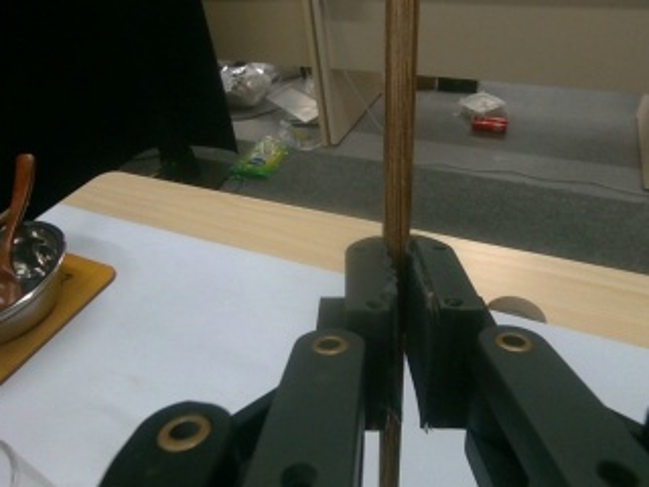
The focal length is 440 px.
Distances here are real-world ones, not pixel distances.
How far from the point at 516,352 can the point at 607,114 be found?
86.20 inches

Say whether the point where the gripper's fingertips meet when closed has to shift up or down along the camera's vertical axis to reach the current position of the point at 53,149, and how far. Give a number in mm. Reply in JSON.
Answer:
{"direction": "up", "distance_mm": 268}

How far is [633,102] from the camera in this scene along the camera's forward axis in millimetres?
1847

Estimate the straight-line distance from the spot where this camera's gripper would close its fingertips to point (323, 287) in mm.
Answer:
268

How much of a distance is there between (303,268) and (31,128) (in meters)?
1.136

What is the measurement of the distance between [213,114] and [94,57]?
0.368m

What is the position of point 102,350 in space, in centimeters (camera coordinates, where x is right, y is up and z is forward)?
(-17.6, -8.5, 36.1)

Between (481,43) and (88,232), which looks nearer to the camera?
(88,232)

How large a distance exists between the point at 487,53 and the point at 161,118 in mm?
1104

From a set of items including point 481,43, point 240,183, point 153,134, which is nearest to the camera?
point 481,43

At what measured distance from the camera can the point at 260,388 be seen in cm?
31.5

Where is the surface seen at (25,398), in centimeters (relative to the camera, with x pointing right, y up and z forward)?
(-21.9, -11.4, 33.8)

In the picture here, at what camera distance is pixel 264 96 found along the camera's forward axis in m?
2.275

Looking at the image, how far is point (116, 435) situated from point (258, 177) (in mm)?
1504

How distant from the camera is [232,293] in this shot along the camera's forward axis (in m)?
0.388

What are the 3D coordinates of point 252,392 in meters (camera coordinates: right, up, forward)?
(-0.050, -0.105, 0.313)

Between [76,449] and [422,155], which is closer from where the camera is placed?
[76,449]

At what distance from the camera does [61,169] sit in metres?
1.311

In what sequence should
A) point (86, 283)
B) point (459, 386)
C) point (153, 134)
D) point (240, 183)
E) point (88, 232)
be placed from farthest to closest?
1. point (240, 183)
2. point (153, 134)
3. point (88, 232)
4. point (86, 283)
5. point (459, 386)

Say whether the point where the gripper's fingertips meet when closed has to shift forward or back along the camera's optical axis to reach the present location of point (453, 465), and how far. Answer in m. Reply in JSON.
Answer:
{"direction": "forward", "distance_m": 0.145}

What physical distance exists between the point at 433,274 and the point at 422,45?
154.3 centimetres

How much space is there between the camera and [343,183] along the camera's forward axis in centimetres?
166.0

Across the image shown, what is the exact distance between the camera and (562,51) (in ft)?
4.168

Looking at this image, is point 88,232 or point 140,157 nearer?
point 88,232

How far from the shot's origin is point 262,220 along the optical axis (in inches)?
19.41

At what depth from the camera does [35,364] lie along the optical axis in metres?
0.360

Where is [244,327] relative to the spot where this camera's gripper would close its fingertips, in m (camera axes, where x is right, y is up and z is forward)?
(-0.080, -0.060, 0.245)
